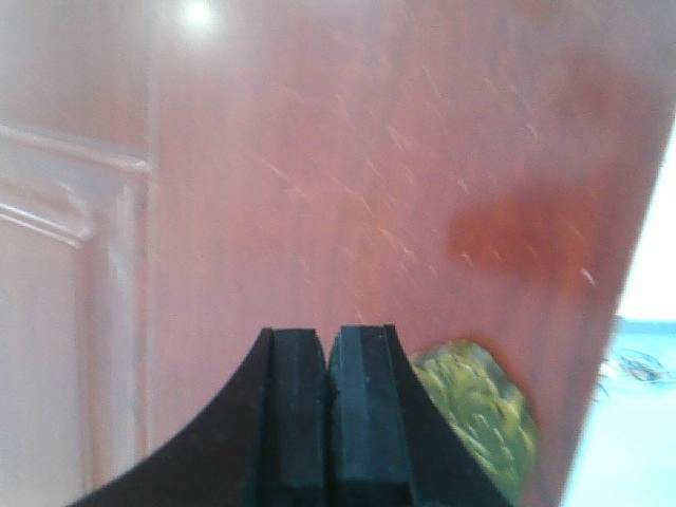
**Which of the point at (190, 115) or the point at (457, 111) is the shorter distance from the camera?**
the point at (457, 111)

**Camera distance of the point at (168, 24)?**
about 19.8 cm

**How much extra distance from the camera does the point at (184, 181) have compared with the point at (452, 354)?**
about 3.7 cm

**How far would I have to move to get from the point at (648, 27) to the brass fitting @ (475, 407) in a straight line?**
about 12.2 cm

